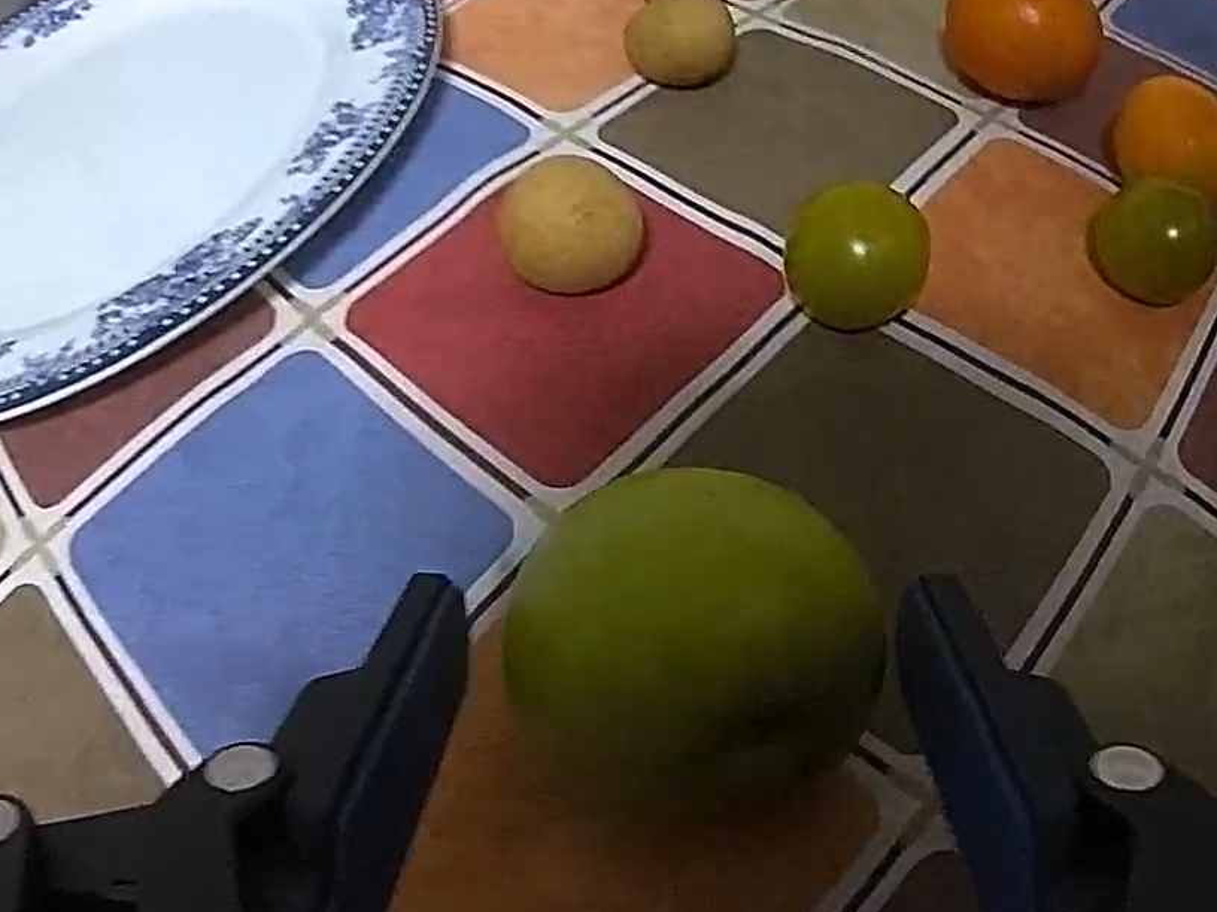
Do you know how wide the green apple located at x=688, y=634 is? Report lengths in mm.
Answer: approx. 48 millimetres
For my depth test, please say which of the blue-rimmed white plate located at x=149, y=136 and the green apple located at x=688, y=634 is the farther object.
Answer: the blue-rimmed white plate
